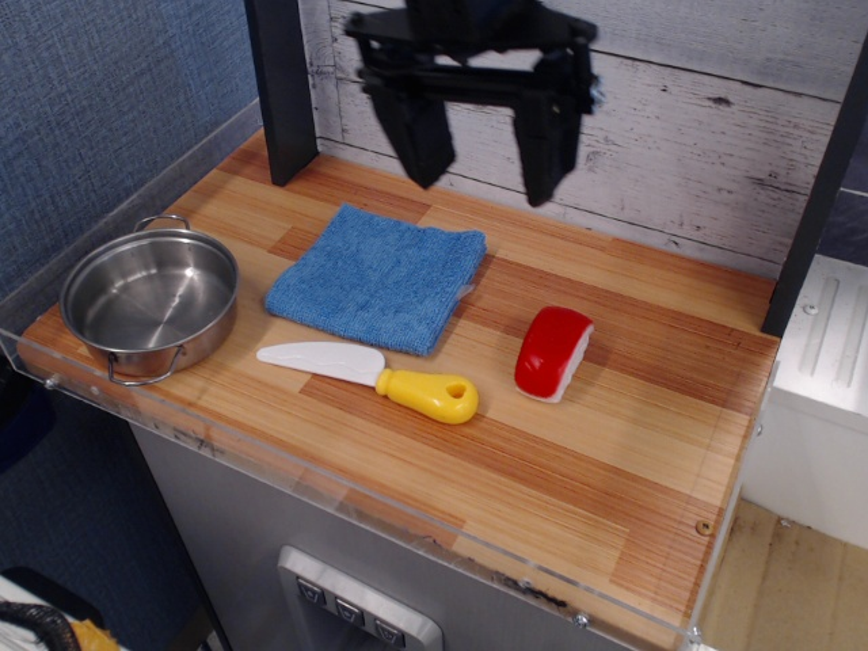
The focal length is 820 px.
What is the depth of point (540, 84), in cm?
27.9
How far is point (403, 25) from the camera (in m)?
0.30
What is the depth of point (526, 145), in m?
0.29
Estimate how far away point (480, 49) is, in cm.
28.1
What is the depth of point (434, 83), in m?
0.31
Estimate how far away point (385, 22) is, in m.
0.31
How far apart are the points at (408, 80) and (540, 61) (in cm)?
5.7
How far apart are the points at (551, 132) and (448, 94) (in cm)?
4.8
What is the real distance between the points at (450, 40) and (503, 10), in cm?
2.2
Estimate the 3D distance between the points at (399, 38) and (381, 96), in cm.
2.6
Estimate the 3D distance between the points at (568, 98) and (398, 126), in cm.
7.3
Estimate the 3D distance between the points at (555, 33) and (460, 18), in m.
0.03
